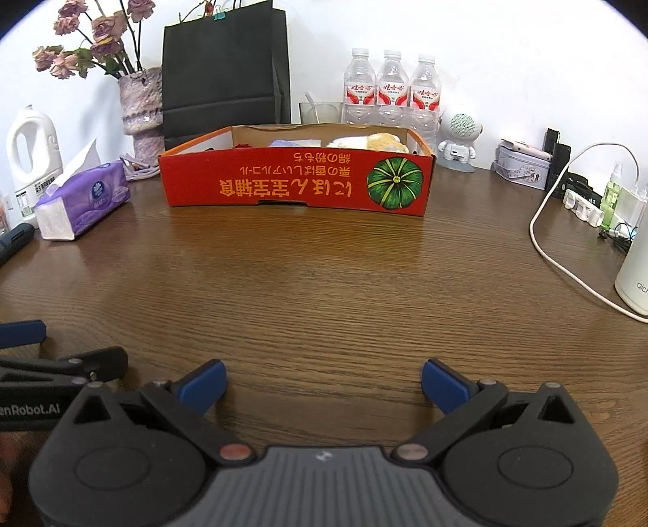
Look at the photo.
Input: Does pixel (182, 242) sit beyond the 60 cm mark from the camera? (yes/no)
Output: no
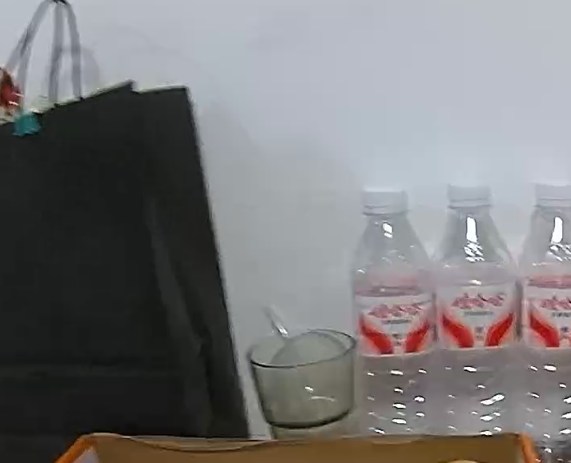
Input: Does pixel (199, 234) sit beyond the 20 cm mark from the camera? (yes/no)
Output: yes
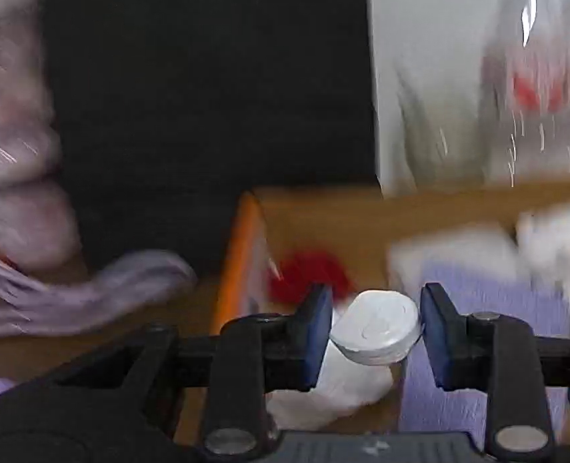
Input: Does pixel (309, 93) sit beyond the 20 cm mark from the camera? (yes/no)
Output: yes
